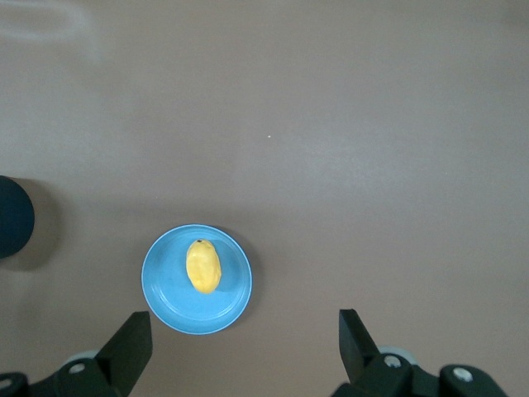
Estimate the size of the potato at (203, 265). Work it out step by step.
Actual size ≈ 8.8 cm
Opposite edges: (203, 239), (203, 293)
Size in the image = 293 − 239 = 54 px
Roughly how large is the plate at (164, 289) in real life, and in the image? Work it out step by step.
Actual size ≈ 19.7 cm
Opposite edges: (196, 224), (196, 334)
Size in the image = 334 − 224 = 110 px
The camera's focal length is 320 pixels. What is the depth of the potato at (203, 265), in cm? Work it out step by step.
Depth = focal length × actual size / size in the image = 320 × 8.8 / 54 = 52.1 cm
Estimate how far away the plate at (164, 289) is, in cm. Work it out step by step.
Depth = focal length × actual size / size in the image = 320 × 19.7 / 110 = 57.3 cm
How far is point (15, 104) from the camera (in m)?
0.587
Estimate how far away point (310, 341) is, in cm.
57.6
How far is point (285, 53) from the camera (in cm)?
55.6
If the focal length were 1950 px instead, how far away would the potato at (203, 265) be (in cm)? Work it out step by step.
Depth = focal length × actual size / size in the image = 1950 × 8.8 / 54 = 317.8 cm
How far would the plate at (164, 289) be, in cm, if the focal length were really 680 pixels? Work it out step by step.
Depth = focal length × actual size / size in the image = 680 × 19.7 / 110 = 121.8 cm
